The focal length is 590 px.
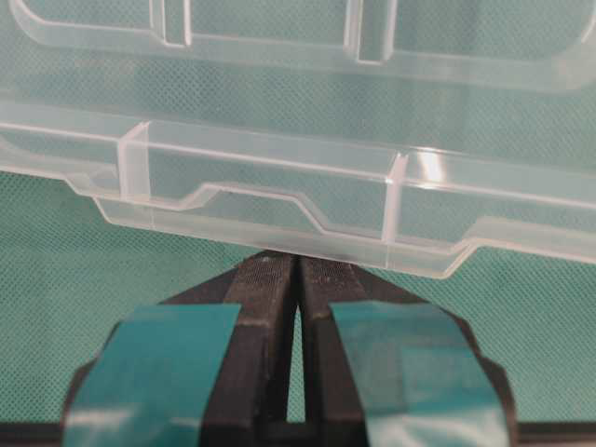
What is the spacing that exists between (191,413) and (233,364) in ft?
0.04

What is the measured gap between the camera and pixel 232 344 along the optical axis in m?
0.08

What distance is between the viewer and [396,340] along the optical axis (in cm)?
7.9

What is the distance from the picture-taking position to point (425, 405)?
6.5 centimetres

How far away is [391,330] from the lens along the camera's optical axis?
0.08 meters

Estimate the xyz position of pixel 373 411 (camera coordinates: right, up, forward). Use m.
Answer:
(0.009, -0.021, 0.065)

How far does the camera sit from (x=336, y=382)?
0.233ft

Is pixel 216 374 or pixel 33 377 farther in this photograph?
pixel 33 377

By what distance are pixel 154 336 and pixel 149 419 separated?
1.7cm

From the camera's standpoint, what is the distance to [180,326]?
0.273ft

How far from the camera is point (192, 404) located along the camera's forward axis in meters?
0.07

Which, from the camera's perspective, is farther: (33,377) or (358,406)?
(33,377)

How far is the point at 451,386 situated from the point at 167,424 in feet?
0.11

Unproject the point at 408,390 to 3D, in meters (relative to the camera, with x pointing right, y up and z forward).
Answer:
(0.014, -0.020, 0.068)

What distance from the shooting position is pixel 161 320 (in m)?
0.08

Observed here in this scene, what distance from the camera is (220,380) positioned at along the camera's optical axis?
7.1cm

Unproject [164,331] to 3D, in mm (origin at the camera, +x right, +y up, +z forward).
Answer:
(-17, -15, 81)
